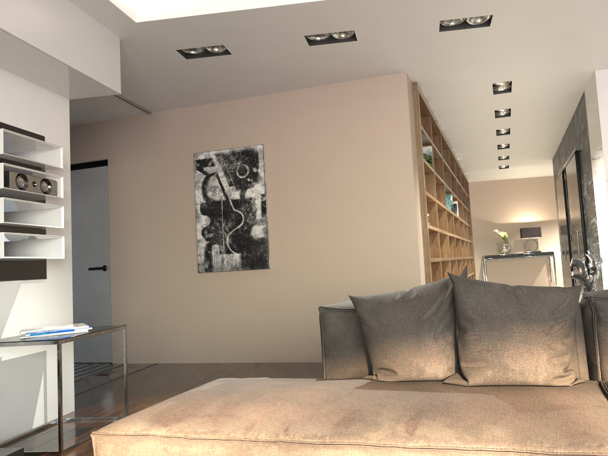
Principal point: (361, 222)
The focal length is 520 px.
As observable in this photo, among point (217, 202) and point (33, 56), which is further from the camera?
point (217, 202)

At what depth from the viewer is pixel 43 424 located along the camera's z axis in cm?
314

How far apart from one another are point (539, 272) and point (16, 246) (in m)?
10.0

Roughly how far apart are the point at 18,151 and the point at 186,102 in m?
2.04

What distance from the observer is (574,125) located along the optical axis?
6.33 metres

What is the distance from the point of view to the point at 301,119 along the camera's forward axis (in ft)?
15.9

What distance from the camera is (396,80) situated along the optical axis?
4.61m

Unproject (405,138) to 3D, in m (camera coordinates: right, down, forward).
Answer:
(0.39, -0.74, 4.55)

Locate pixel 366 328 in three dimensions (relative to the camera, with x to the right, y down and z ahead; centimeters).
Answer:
(2, 40, 197)

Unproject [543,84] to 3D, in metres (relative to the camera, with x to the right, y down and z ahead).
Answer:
(1.79, -1.36, 5.13)

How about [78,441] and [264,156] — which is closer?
[78,441]

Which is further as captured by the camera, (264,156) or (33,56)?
(264,156)

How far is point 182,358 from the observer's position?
16.5ft

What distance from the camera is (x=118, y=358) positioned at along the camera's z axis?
5237 millimetres

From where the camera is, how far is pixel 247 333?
4.86m

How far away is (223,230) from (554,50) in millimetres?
3330

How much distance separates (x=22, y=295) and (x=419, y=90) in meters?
3.58

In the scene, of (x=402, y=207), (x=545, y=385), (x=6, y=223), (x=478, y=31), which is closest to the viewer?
(x=545, y=385)

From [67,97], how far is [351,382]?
294cm

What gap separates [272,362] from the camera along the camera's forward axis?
15.7ft

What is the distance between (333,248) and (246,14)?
6.89ft

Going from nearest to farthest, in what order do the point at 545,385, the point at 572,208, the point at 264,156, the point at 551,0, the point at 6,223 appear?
the point at 545,385 < the point at 6,223 < the point at 551,0 < the point at 264,156 < the point at 572,208

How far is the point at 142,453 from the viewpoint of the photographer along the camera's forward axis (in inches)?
61.0
